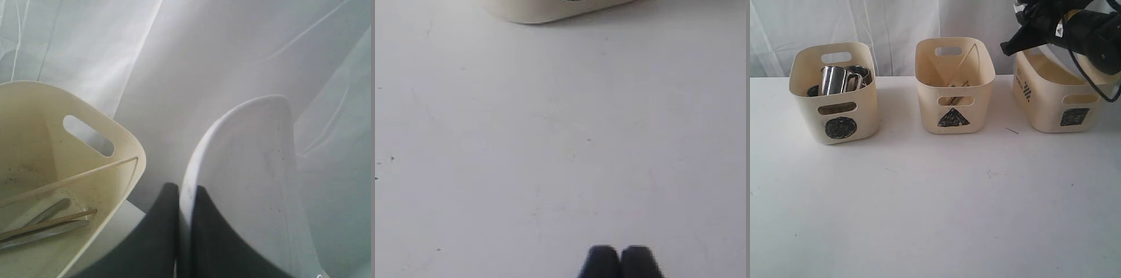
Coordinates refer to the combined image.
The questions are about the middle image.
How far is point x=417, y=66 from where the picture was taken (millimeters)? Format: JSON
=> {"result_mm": 387}
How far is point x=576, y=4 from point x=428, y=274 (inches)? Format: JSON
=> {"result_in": 9.1}
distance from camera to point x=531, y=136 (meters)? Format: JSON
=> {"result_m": 0.333}
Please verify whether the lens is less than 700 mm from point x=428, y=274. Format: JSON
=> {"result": true}
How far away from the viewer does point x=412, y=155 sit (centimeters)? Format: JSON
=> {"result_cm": 32.4}
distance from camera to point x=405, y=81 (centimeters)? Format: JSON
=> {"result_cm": 37.4}
